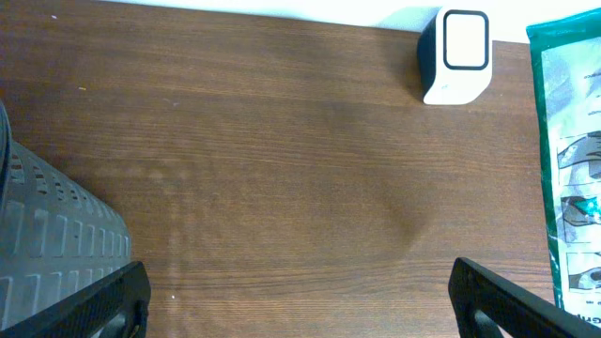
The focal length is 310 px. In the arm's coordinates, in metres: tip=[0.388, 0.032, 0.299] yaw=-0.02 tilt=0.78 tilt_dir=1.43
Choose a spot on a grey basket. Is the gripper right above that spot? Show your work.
Grey basket: pixel (66, 239)
Going straight down, the gripper lands at: (269, 270)
Offset right in the image ≈ -0.142 m
Offset up in the image ≈ 0.019 m
Image right, in the arm's axes = (cos(yaw), sin(yaw)) = (cos(-0.02), sin(-0.02)) = (1.000, -0.020)
Image up, in the arm's axes = (-sin(yaw), cos(yaw)) = (0.020, 1.000)
Move = offset right · image right + offset up · image up = -0.142 · (1.000, -0.020) + 0.019 · (0.020, 1.000) = (-0.142, 0.022) m
Target = tip + move = (0.388, 0.032) + (-0.142, 0.022) = (0.246, 0.054) m
Length of the move = √((-0.142)² + 0.022²) = 0.144 m
Lined up (within 0.02 m)? 0.144 ≥ 0.02, so no
